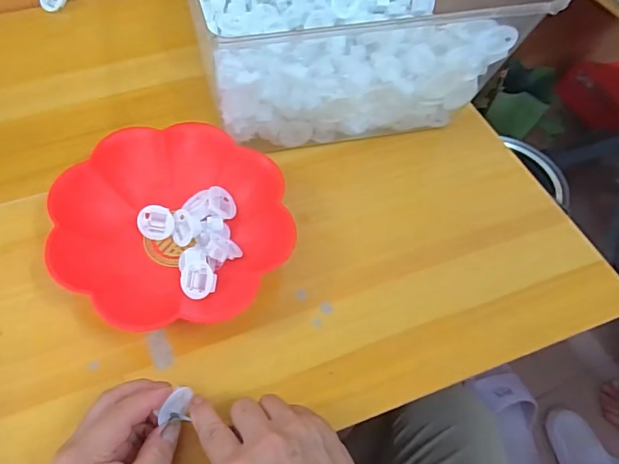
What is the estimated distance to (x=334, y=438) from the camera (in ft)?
0.87

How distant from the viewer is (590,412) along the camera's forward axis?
35.48 inches

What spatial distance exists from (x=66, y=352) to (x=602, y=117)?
54.39 inches

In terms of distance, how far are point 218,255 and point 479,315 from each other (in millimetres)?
232

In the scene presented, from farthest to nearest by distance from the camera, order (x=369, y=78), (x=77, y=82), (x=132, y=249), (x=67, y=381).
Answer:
(x=77, y=82), (x=369, y=78), (x=132, y=249), (x=67, y=381)

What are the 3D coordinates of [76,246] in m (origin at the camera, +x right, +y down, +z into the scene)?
(-0.193, 0.011, 0.339)

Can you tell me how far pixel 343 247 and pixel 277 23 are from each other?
264mm

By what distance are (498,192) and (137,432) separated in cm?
40.2

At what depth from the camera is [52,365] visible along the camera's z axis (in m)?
0.31

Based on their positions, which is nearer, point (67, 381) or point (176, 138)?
point (67, 381)

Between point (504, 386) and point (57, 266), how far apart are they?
79.7cm

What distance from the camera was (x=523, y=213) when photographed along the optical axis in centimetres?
47.0

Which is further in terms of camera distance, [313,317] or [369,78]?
[369,78]

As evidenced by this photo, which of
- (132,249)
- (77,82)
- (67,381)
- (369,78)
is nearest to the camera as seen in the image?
(67,381)

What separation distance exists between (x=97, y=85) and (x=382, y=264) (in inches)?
14.47

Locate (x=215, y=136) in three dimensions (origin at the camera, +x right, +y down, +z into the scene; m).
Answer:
(-0.088, -0.086, 0.405)

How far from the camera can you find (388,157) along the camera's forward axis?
50.0 cm

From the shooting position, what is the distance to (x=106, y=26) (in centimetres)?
54.3

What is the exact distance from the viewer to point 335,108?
1.441ft

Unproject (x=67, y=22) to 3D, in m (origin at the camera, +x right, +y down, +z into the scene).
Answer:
(-0.304, -0.262, 0.538)

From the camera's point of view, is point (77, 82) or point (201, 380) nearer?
point (201, 380)

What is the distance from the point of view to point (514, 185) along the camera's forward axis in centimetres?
49.1

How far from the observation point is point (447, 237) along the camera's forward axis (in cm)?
44.7
